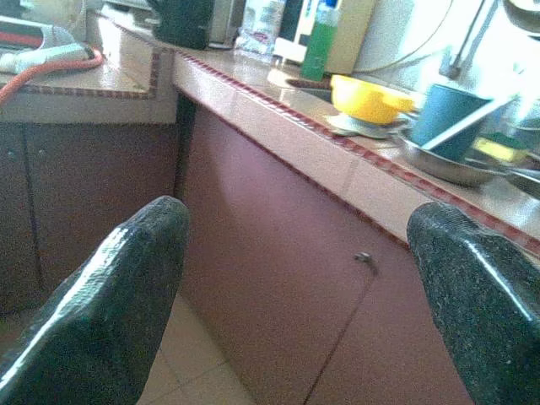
| Euclidean the surface at (497, 99)–the surface at (467, 336) | 38.6 cm |
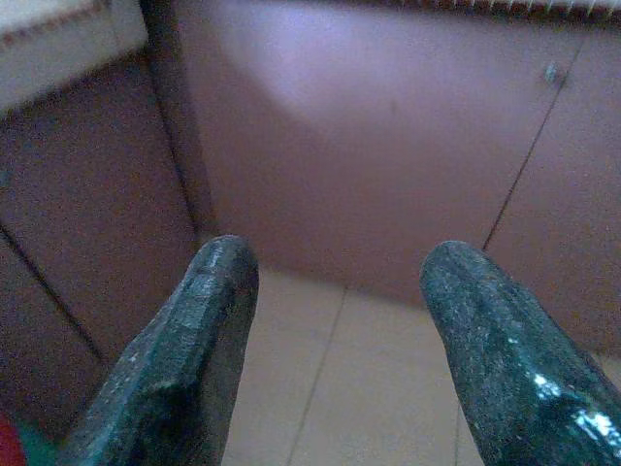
| Euclidean the surface at (88, 60)–the surface at (377, 328) | 74.3 cm |
